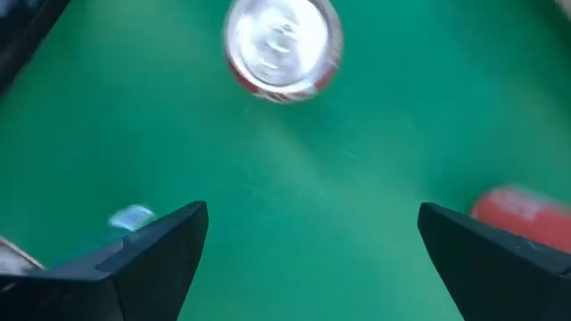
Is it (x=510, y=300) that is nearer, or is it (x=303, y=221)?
(x=510, y=300)

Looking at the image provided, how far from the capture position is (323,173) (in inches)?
11.52

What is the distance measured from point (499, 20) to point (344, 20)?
138 millimetres

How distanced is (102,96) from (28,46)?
0.07 meters

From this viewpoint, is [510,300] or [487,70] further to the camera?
[487,70]

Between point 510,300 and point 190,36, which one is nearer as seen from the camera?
point 510,300

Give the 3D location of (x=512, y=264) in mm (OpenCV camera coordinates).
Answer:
(53, 24, 67)

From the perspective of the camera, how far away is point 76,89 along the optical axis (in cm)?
27.1

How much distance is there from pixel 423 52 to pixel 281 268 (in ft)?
0.86

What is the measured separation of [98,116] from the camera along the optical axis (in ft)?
0.91

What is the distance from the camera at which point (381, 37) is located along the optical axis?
0.849 feet

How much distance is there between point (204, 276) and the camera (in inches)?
12.80

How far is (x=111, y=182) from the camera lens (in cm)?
29.6

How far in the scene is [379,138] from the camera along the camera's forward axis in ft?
0.93

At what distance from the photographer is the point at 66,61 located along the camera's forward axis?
26.4 cm

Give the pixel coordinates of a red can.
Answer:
(283, 46)

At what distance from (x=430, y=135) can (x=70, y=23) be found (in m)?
0.35

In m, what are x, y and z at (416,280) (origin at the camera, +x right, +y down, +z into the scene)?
(0.146, 0.133, 0.326)
